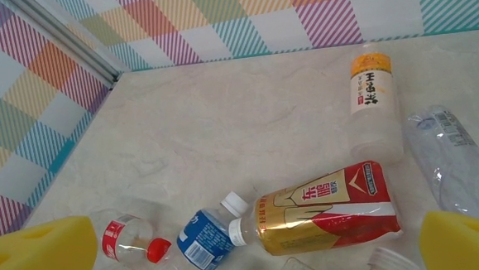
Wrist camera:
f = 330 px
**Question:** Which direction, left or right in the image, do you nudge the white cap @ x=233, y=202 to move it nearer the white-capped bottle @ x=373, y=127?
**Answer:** Right

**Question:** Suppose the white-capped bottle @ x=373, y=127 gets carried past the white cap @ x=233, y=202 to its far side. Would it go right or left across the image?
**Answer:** Left

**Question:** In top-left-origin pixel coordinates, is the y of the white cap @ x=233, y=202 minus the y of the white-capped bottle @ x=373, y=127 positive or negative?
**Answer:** Positive

